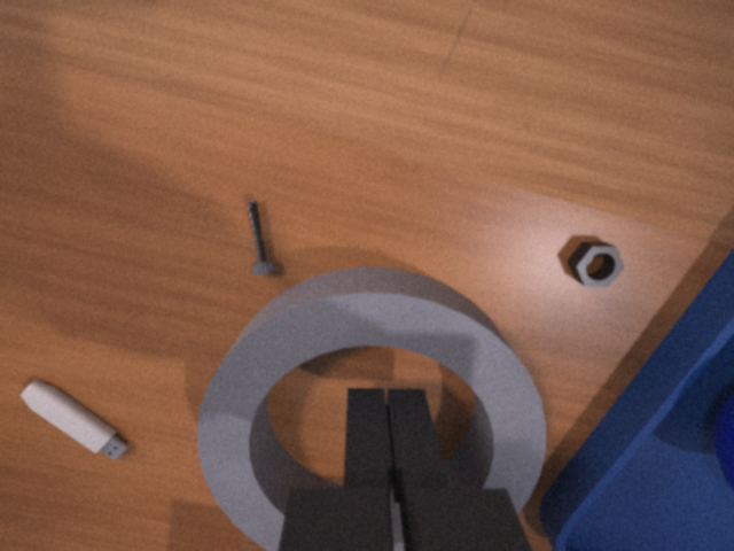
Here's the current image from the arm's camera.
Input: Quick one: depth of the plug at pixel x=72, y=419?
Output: 14.3 centimetres
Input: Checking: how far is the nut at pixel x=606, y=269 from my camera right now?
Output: 12.7 centimetres
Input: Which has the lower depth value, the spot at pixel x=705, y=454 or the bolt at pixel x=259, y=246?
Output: The bolt at pixel x=259, y=246
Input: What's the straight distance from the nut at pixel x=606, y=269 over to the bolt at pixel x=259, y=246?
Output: 10.9 centimetres
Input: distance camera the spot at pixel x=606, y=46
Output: 11.1 centimetres
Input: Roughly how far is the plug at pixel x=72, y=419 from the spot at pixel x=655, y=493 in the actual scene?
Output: 22.0 centimetres
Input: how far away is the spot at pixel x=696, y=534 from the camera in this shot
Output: 16.2 centimetres
